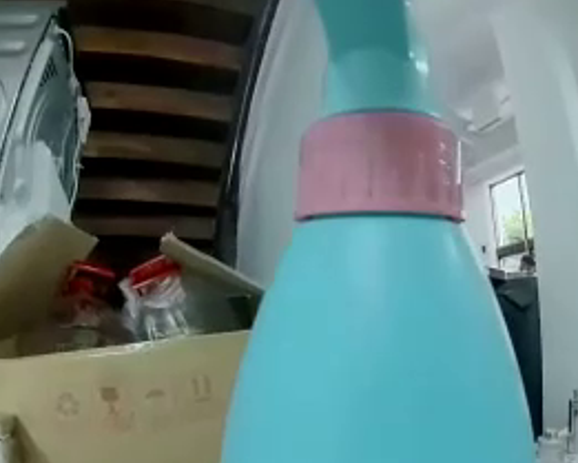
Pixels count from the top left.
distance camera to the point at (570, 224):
38 inches.
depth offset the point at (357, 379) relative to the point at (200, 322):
-25 inches.
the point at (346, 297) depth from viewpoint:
3 inches.
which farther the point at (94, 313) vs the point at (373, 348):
The point at (94, 313).
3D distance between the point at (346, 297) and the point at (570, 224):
52 inches.
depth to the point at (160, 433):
15 inches.
